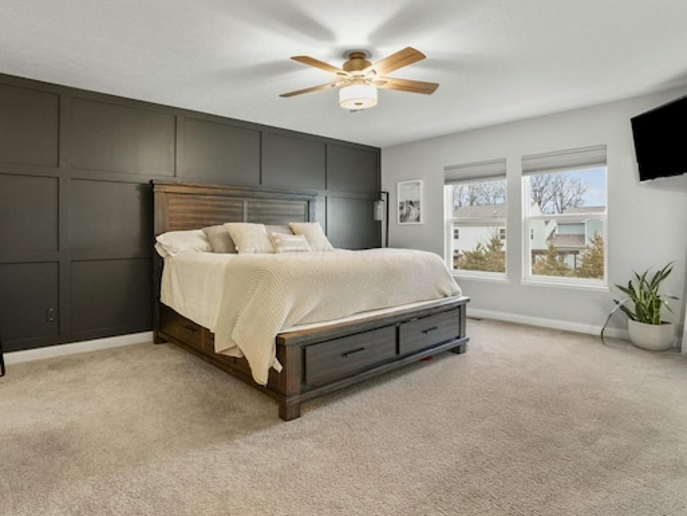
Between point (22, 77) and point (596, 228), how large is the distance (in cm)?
559

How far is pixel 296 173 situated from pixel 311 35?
8.68 ft

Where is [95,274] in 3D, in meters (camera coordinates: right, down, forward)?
(-2.30, 0.15, 3.79)

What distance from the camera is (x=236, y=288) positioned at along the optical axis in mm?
2664

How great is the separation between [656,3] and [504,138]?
2.58 m

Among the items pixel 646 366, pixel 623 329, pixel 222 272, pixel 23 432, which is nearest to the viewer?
pixel 23 432

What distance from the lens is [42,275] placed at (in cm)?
352

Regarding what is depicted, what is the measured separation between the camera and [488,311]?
5.23 metres

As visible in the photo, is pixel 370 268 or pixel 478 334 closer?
pixel 370 268

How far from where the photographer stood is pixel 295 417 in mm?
2436

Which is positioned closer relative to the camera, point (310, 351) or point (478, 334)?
point (310, 351)

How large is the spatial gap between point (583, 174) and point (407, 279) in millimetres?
2681

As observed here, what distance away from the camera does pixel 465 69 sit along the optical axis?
3313mm

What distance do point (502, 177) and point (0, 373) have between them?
5.24 meters

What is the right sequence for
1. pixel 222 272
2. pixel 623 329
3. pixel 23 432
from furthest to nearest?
pixel 623 329 > pixel 222 272 > pixel 23 432

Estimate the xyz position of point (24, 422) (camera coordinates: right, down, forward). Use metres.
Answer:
(-1.81, 0.93, 2.32)

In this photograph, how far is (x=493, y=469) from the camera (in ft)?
6.35

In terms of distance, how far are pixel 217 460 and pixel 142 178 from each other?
3.02 metres

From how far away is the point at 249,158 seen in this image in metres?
4.84

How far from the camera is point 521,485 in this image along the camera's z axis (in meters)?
1.82

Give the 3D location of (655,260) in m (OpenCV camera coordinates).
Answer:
(2.98, 0.02, 4.06)

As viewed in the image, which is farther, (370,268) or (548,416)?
(370,268)

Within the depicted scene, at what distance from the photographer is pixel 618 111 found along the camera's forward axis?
4175 millimetres
